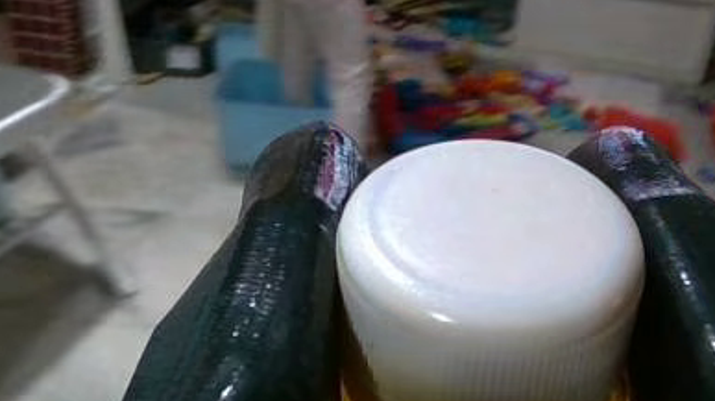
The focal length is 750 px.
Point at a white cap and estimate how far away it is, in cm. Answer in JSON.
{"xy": [490, 259], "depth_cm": 6.5}
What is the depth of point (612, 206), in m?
0.072
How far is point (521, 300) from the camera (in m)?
0.063
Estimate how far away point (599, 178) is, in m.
0.077
